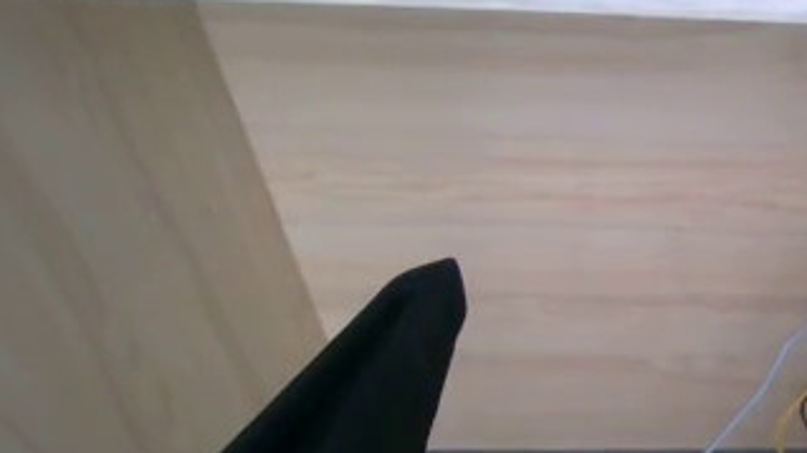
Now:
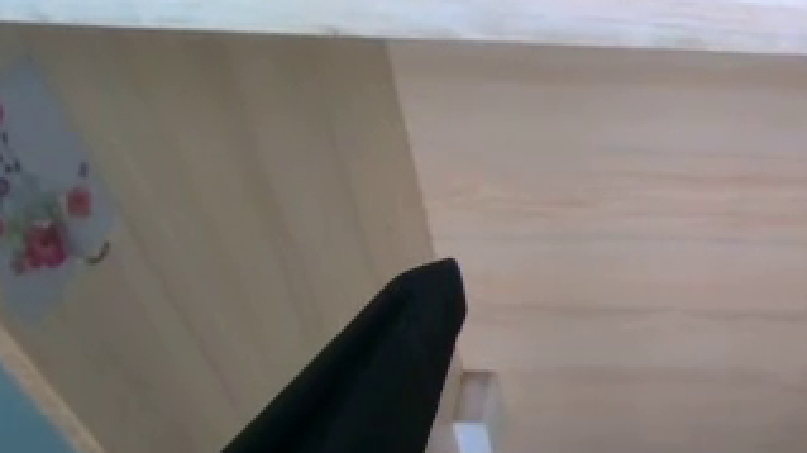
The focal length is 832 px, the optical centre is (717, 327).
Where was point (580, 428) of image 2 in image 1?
[461, 413]
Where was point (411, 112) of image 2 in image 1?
[236, 94]
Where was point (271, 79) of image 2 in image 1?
[14, 52]
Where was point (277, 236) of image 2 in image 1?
[23, 204]
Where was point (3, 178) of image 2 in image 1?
out of view
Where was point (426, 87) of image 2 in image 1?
[247, 69]
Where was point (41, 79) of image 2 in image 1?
out of view
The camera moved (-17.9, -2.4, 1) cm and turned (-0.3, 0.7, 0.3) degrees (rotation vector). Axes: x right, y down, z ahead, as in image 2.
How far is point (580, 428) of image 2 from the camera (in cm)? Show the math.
Same point in image 1: (461, 413)
Lens distortion: small
Without the rotation = (461, 413) rotated by (0.3, -0.7, -0.3) degrees = (450, 410)
Shift in x = 450 − 580 = -130 px
Pixels from centre = 450 − 717 = -267 px
Depth = (focal length × move right − pixels from centre × move ahead) ÷ shift = (832 × (-17.9) − (-267) × 1) ÷ (-130) = (-14892.8 − (-267)) ÷ (-130) = -14625.8 ÷ (-130) = 112.5 cm
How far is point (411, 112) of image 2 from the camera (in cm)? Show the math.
Same point in image 1: (236, 94)
Lens distortion: small
Without the rotation = (236, 94) rotated by (0.3, -0.7, -0.3) degrees = (220, 90)
Shift in x = 220 − 411 = -191 px
Pixels from centre = 220 − 717 = -497 px
Depth = (focal length × move right − pixels from centre × move ahead) ÷ shift = (832 × (-17.9) − (-497) × 1) ÷ (-191) = (-14892.8 − (-497)) ÷ (-191) = -14395.8 ÷ (-191) = 75.4 cm
